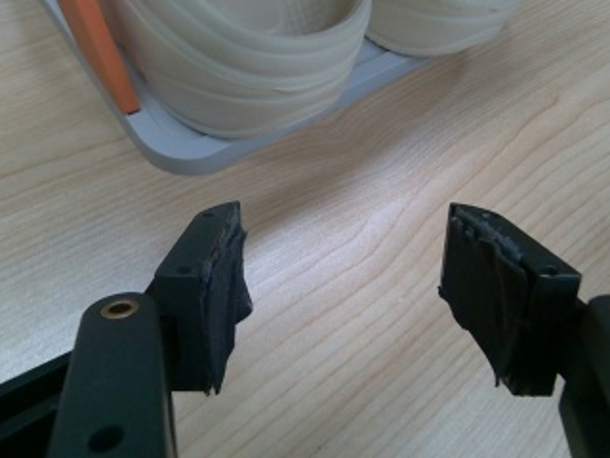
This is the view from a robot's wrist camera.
farther object (the point at [56, 348] | the point at [21, 140]): point at [21, 140]
the point at [366, 48] camera depth (centimetres): 20.9
more remote of the point at [269, 346] and the point at [382, 172]: point at [382, 172]
sensor-to-point at [223, 233] distance (centimetres): 8.7
distance between the point at [366, 48] and the point at [21, 140] (centimetres): 16.0
point-to-point distance the point at [56, 348]–the point at [269, 346] (centimetres): 7.1
